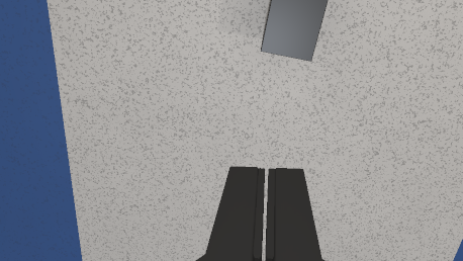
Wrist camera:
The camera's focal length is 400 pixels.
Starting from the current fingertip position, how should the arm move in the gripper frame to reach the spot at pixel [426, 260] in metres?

Travel 0.159 m right, 0.283 m down and 0.214 m forward.

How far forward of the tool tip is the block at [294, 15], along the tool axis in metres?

The block at [294, 15] is 0.181 m ahead.

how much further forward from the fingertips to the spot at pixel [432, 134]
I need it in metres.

Looks like 0.215 m.

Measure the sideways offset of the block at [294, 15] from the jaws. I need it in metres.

It's 0.015 m right.

